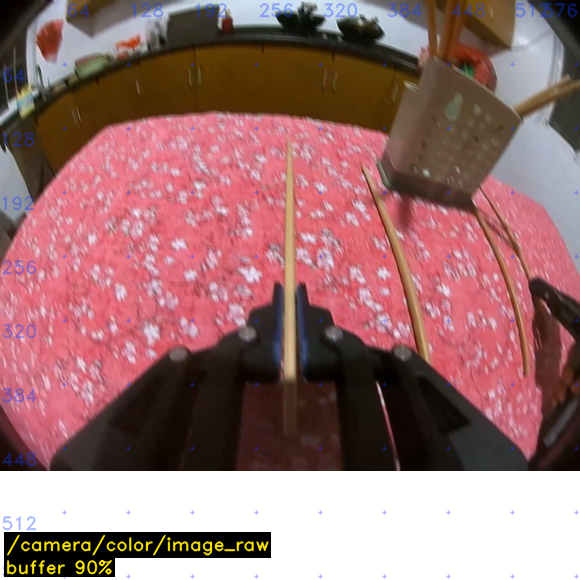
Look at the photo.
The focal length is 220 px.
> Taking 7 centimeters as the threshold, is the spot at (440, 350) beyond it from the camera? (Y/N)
Y
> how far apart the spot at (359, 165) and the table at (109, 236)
roughly 26 centimeters
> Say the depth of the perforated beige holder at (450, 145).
roughly 16 centimeters
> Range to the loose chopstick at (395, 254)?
roughly 16 centimeters
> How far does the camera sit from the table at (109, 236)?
roughly 14 centimeters
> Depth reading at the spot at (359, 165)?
roughly 23 centimeters
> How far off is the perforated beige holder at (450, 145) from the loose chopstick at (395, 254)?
roughly 12 centimeters
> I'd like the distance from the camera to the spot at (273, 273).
roughly 14 centimeters
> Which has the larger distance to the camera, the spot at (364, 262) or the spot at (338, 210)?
the spot at (338, 210)
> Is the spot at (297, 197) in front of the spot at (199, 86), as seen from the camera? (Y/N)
Y
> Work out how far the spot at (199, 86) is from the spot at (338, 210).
roughly 129 centimeters
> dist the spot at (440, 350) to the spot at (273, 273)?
roughly 13 centimeters
